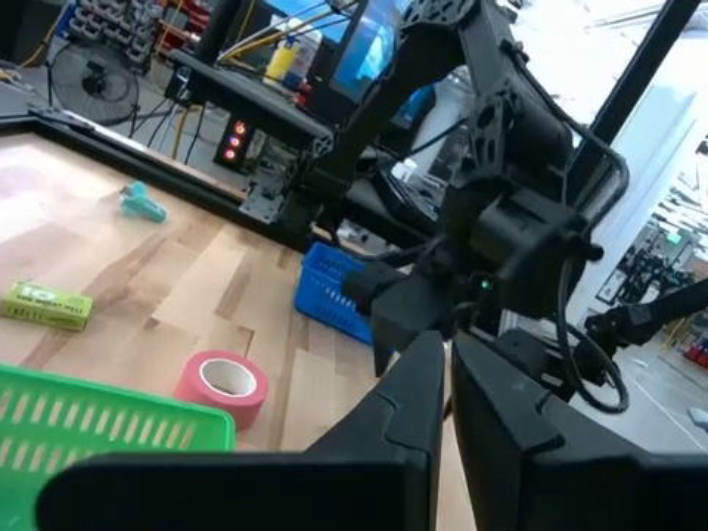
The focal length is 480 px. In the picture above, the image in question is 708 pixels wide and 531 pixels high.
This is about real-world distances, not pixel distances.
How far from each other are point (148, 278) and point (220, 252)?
145 mm

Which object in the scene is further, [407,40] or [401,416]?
[407,40]

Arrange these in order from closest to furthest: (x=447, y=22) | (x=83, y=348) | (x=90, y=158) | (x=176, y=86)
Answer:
(x=83, y=348), (x=447, y=22), (x=90, y=158), (x=176, y=86)

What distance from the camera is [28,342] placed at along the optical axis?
1.236 ft

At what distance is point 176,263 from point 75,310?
0.624ft

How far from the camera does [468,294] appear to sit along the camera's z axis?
354 mm

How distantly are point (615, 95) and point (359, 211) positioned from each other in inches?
19.96

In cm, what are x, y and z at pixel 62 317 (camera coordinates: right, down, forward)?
(-22.9, 4.2, 40.2)

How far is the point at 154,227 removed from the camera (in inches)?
25.73

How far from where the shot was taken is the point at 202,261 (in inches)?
24.73

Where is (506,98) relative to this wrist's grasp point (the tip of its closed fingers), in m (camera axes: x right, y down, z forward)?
(0.086, -0.138, 0.220)

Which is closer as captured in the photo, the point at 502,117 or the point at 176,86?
the point at 502,117

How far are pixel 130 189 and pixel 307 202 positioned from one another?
0.254 meters

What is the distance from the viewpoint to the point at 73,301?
414 mm

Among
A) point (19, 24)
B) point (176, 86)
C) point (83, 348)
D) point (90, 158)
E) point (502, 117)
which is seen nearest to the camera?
point (502, 117)

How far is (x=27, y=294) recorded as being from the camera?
396 mm

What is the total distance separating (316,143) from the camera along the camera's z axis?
74.3 centimetres

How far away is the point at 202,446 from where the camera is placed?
277 millimetres

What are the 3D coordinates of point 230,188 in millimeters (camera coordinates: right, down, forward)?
(-214, -137, 870)

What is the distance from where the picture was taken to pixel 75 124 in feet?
2.709

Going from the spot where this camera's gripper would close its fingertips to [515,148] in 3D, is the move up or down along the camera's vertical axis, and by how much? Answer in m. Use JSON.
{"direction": "up", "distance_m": 0.101}

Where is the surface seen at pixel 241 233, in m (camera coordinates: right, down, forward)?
(-0.175, -0.050, 0.776)

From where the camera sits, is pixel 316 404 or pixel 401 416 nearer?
pixel 401 416

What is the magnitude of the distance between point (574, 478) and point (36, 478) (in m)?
0.309

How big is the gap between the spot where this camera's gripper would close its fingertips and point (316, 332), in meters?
0.490

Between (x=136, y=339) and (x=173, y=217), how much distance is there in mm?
313

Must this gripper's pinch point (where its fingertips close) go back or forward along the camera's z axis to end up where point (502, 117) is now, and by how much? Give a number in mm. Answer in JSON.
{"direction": "forward", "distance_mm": 218}
